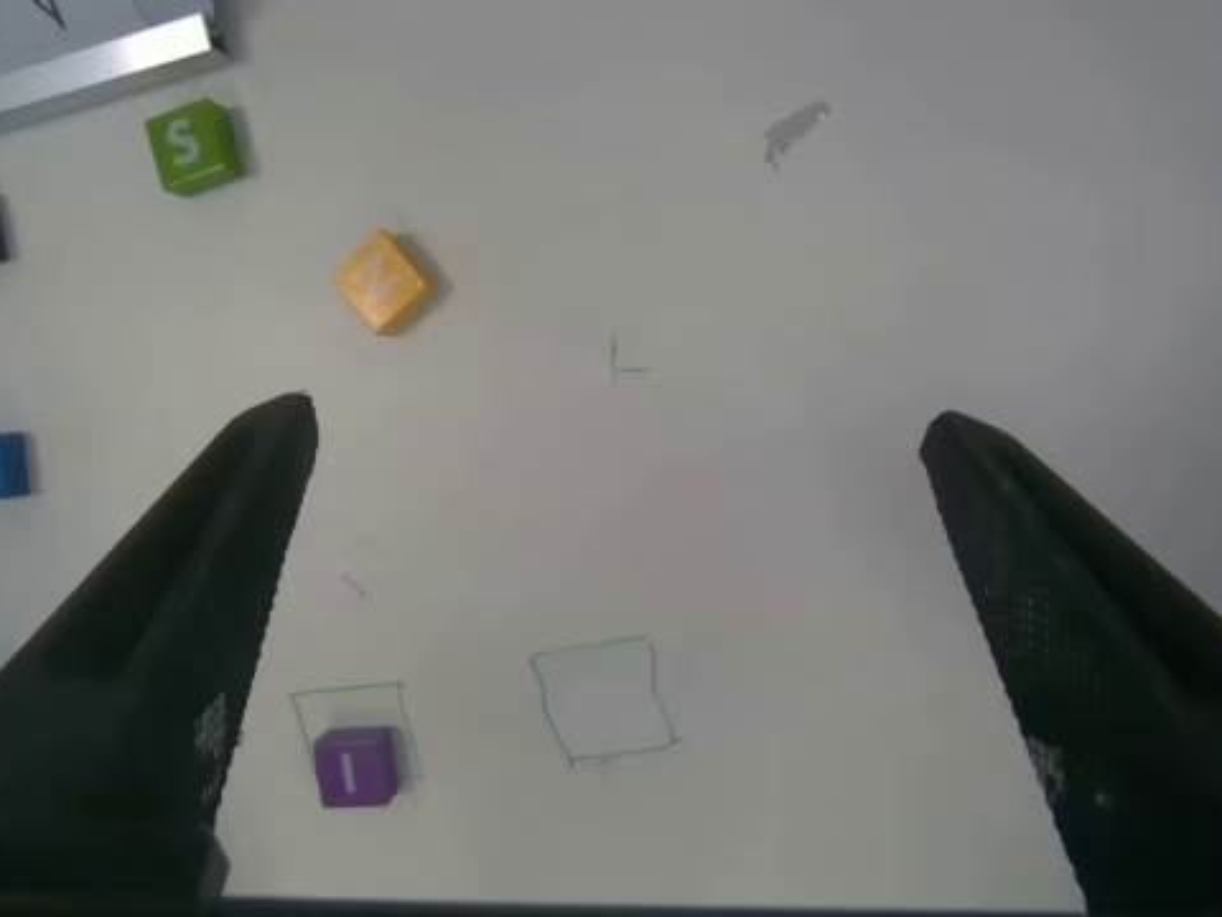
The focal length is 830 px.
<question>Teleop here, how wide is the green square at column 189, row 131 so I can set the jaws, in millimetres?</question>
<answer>approx. 32 mm</answer>
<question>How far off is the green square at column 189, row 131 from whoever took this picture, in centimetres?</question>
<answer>approx. 32.9 cm</answer>
